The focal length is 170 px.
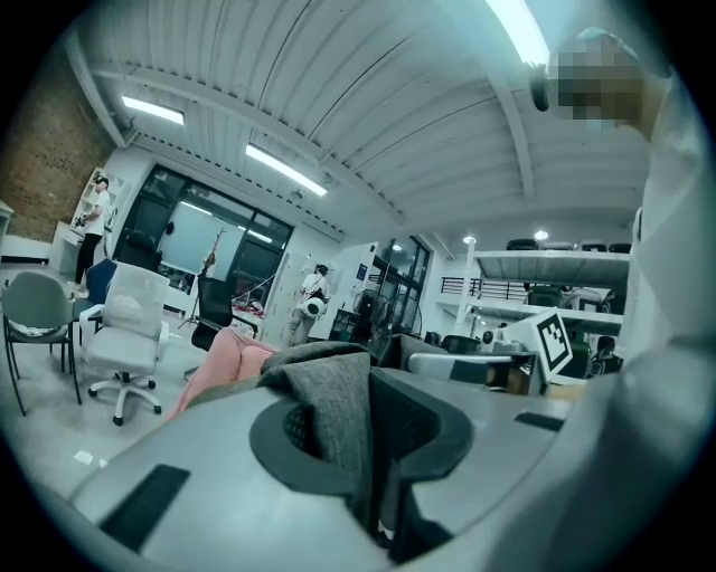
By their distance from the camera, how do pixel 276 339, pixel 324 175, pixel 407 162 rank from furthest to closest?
pixel 276 339 → pixel 324 175 → pixel 407 162

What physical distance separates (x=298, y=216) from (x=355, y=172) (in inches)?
80.11

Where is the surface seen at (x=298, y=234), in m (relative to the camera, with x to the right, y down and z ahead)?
(-1.418, -1.243, 3.839)

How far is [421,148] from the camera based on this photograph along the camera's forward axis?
1503 mm

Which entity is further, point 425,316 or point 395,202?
point 425,316

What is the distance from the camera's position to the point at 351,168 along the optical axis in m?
2.104

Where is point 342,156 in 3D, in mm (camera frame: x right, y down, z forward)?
(-193, -1722, 1933)

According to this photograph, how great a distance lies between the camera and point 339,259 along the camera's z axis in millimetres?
4485

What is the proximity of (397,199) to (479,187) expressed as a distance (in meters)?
1.219

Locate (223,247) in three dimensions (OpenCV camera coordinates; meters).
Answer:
(-2.905, -0.833, 3.063)

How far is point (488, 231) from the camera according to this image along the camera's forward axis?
14.438ft

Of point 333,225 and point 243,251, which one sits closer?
point 243,251

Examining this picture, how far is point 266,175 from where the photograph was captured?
265.0cm

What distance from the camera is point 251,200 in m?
3.171

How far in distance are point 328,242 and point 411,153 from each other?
118.64 inches

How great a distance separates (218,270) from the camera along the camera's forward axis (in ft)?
9.969

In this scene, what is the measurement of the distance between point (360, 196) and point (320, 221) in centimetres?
191.6

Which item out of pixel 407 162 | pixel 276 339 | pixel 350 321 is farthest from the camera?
pixel 350 321

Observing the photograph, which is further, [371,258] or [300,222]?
[371,258]

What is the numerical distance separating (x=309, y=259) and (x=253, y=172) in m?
2.082

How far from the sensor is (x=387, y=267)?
5951 mm

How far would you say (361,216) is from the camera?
3.319 m

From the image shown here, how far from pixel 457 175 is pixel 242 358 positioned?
8.578 ft
